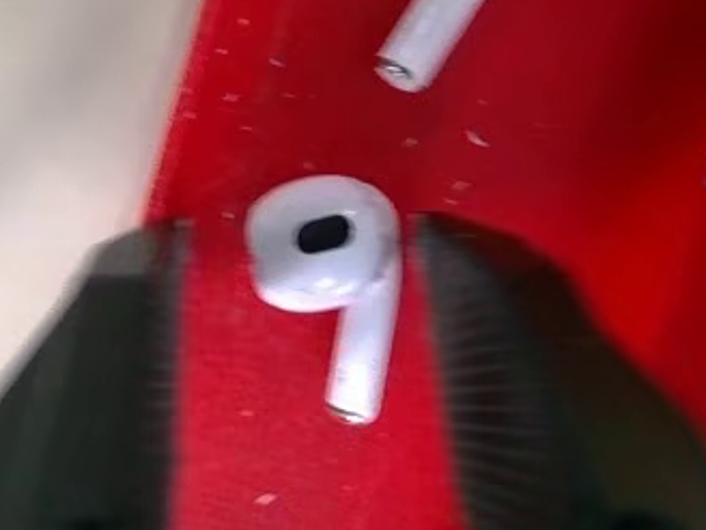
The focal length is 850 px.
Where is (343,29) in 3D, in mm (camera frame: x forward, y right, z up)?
(113, -1, 32)

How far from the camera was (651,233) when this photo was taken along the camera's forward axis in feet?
0.426

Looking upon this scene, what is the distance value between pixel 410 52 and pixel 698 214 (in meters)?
0.051

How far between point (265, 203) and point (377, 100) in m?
0.021

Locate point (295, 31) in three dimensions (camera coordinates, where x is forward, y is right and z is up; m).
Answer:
(0.113, -0.008, 0.032)

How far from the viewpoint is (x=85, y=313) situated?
7.6 centimetres

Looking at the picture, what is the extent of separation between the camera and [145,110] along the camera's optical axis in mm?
118

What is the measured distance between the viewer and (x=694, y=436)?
0.070 meters

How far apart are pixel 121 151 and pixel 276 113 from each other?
0.024 meters

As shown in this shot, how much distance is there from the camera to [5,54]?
113 mm

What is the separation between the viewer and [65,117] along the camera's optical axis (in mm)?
117

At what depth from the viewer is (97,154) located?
0.119 meters

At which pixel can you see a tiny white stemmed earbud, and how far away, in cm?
(328, 259), 11.0 cm

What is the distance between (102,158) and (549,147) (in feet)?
0.210

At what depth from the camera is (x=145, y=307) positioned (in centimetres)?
7.7
